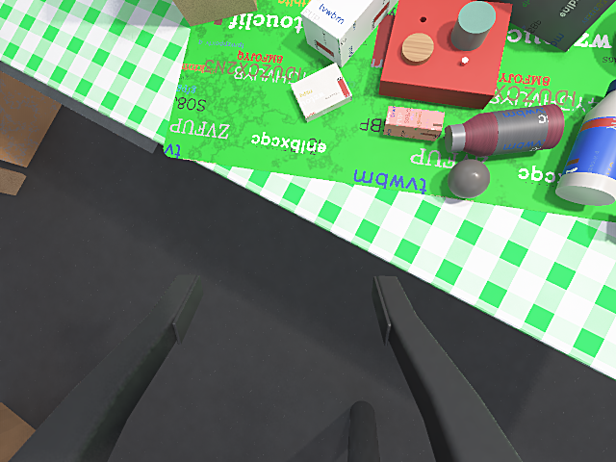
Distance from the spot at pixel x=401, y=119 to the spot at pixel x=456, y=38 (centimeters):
10.3 centimeters
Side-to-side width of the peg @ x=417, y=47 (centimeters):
3.4 centimeters
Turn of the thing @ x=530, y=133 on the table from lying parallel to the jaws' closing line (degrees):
4 deg
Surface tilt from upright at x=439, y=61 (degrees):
90 deg
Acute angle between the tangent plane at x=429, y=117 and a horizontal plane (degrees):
0 deg
